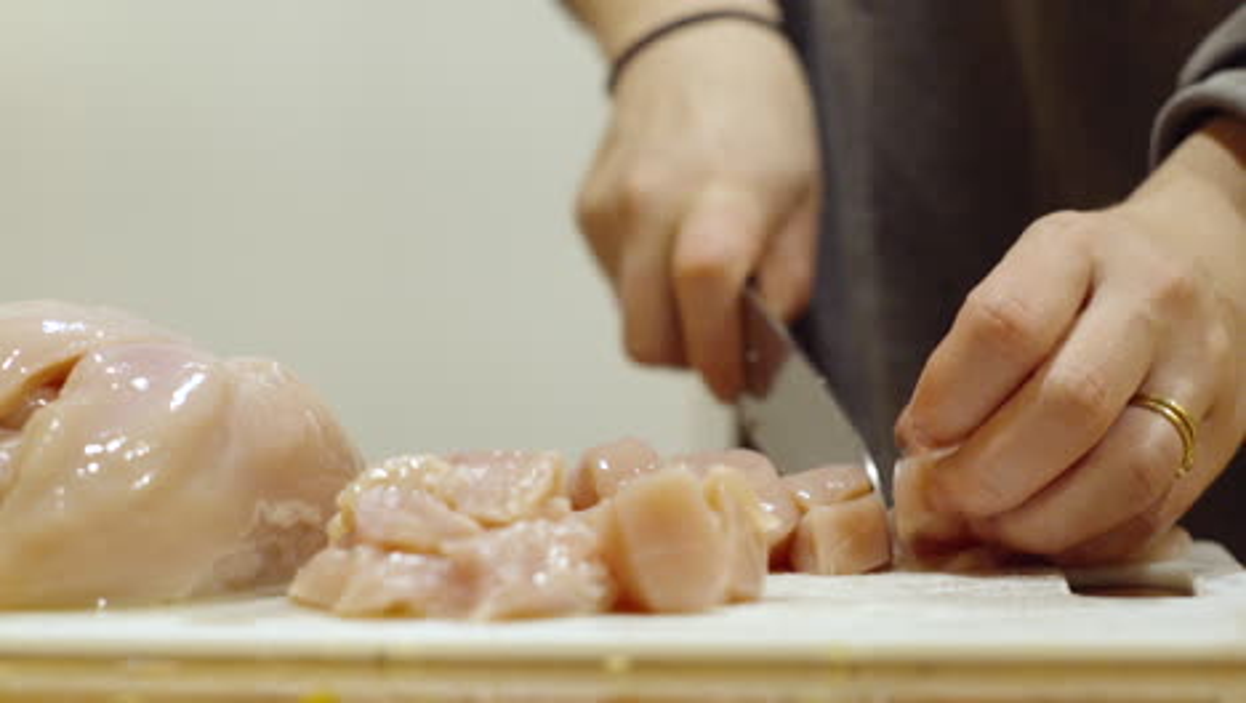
Which is the closer of the two, the spot at (280, 456) or the knife near (794, 403)? the spot at (280, 456)
Is distance camera to the gold ring near (1175, 422) smaller than 80 centimetres? (yes/no) yes
nearer the camera? the spot at (89, 438) or the spot at (933, 235) the spot at (89, 438)
Can you tell how far the spot at (698, 17) is from the camera? (Unit: centimetres) 85.1 centimetres
Give an estimate of the distance between the gold ring near (1175, 422) and the knife near (794, 403). (Unit: centimetres) 15.4 centimetres
